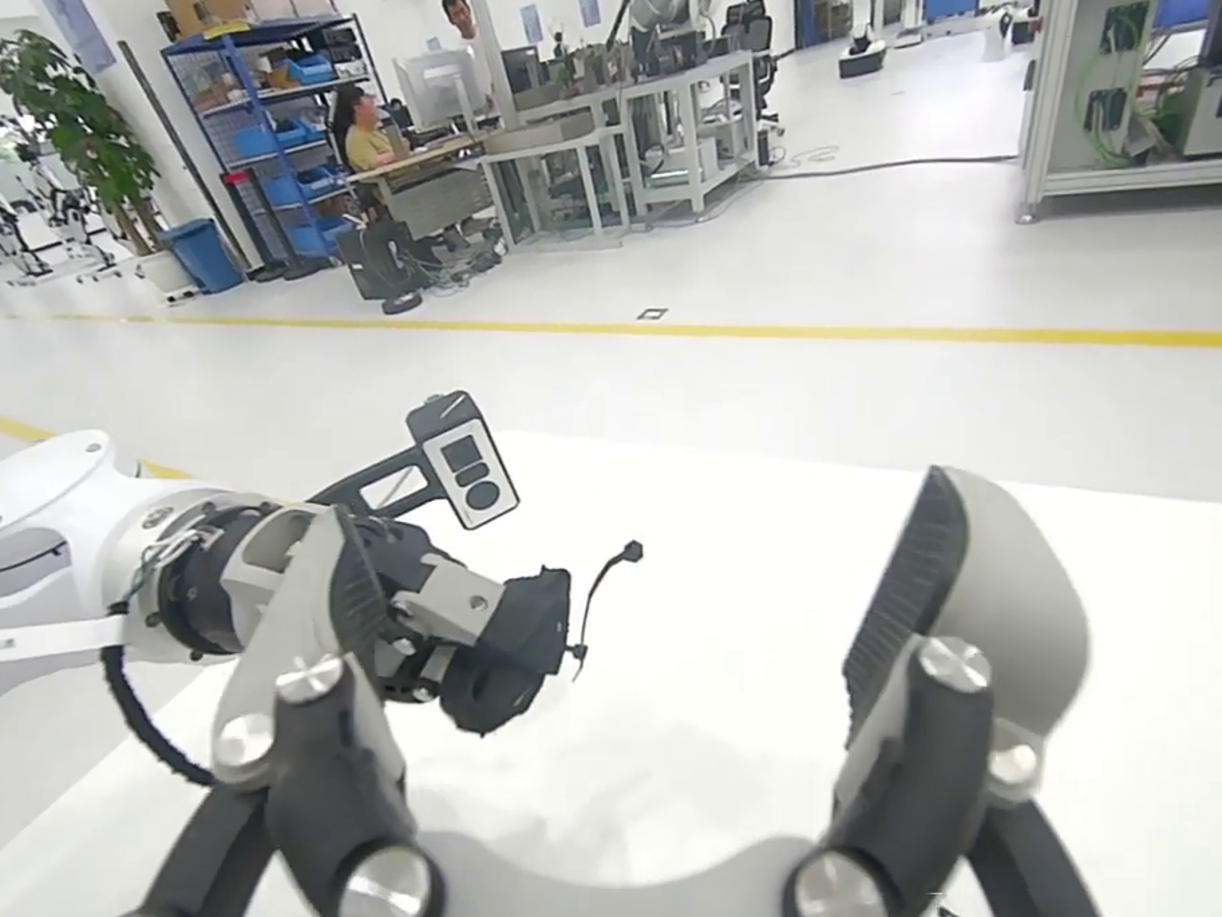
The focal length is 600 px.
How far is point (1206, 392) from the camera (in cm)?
157.6
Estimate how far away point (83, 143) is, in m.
4.287
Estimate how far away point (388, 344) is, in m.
3.239
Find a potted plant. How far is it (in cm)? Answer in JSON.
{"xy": [40, 80], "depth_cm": 407.5}
